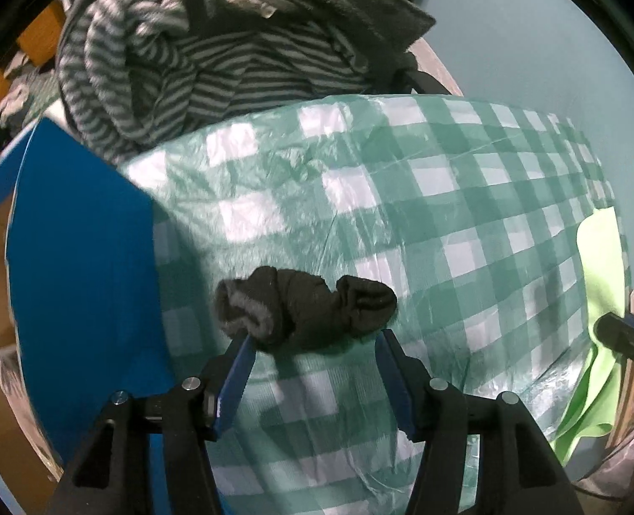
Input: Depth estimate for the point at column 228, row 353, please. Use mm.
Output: 92 millimeters
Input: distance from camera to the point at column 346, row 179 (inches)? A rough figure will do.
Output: 6 inches
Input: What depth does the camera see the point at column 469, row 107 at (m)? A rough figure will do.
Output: 0.19 meters
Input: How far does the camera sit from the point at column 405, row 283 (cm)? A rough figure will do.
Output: 15 centimeters
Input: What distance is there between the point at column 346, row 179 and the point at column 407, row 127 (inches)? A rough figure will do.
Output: 3 inches
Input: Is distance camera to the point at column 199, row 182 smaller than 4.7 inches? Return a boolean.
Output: false
